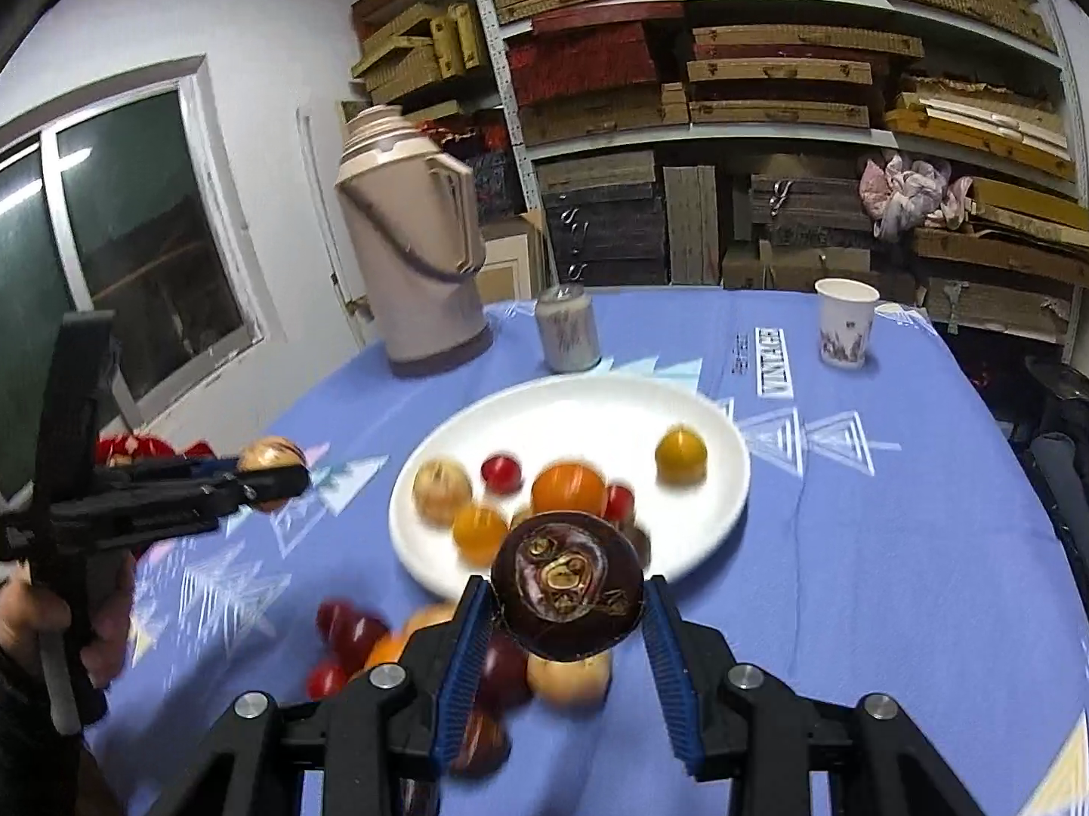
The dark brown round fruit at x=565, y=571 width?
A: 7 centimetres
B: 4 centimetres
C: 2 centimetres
B
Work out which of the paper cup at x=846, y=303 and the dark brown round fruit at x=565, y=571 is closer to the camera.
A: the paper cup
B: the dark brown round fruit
B
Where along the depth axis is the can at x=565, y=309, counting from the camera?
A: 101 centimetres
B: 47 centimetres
B
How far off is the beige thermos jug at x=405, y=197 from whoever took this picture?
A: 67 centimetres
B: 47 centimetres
B
